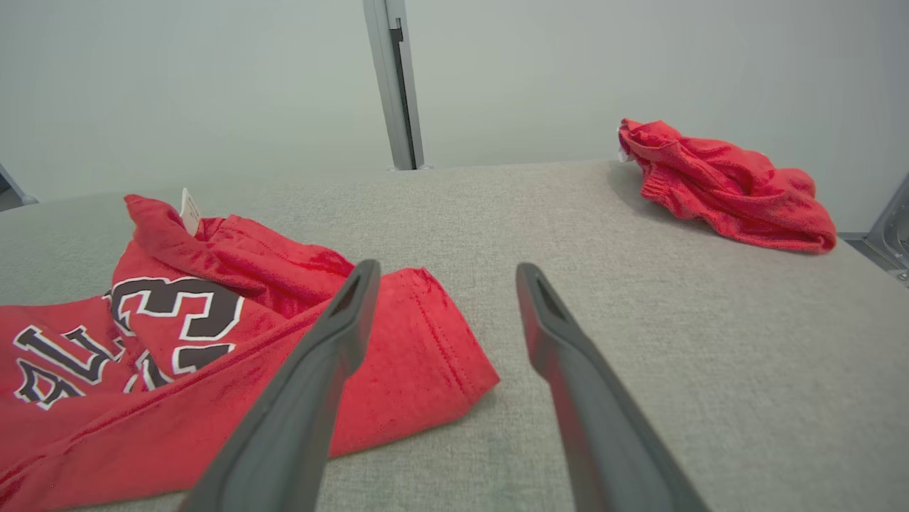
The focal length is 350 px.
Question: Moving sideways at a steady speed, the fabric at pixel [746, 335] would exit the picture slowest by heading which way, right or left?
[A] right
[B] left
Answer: [B] left

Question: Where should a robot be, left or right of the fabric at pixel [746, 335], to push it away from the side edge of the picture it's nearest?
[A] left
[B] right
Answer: [B] right

